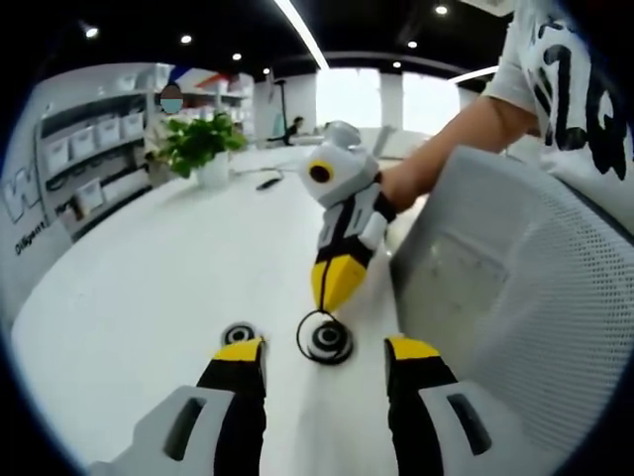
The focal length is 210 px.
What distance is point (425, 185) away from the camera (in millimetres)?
261

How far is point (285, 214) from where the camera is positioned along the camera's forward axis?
45.3 centimetres

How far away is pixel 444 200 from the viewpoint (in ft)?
0.768

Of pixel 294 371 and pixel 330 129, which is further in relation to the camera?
pixel 330 129

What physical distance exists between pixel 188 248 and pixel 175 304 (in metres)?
0.155

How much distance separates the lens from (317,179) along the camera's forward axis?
222mm

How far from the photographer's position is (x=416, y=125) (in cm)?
413.2

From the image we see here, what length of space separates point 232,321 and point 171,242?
0.293m

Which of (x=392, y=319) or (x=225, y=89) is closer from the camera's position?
(x=392, y=319)

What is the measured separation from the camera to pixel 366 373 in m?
0.161

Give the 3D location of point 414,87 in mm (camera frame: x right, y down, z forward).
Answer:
(2228, -3781, 3713)

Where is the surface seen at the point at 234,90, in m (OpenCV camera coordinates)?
(-1.727, -2.995, 3.057)

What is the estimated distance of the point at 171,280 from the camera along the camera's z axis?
272 mm

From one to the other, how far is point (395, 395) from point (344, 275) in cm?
11.2

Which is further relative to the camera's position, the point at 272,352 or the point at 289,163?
the point at 289,163

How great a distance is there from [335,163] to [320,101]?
16.224 ft

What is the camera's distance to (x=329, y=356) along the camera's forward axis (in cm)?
16.4

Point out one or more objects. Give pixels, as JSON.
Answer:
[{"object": "thin black rubber ring", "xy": [301, 332]}, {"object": "grey mesh chair", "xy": [494, 297]}]
